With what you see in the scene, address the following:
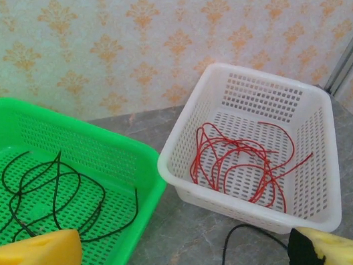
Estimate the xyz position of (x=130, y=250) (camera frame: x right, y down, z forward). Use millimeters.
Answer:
(-54, 137, 299)

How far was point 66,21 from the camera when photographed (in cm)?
44.4

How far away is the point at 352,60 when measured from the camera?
2.298 feet

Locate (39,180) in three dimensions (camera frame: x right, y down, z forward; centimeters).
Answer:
(-24.2, 8.5, 46.3)

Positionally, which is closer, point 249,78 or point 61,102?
point 61,102

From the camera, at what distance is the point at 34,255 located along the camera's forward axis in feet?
0.23

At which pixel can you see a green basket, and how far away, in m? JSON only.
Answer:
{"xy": [144, 159], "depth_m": 0.414}

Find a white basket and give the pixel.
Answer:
(186, 177)

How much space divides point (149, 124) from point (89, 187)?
202mm

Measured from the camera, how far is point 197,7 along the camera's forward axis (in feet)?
1.65

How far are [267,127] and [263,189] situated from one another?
0.18m

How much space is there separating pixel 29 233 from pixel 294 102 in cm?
56.4

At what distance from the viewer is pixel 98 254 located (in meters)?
0.38

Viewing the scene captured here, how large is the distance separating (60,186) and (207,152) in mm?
283

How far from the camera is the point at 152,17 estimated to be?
0.49m

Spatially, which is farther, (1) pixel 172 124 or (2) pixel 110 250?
(1) pixel 172 124

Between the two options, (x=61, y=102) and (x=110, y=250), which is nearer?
(x=110, y=250)

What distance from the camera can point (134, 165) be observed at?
0.43m

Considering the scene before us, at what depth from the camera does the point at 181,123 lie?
0.45m
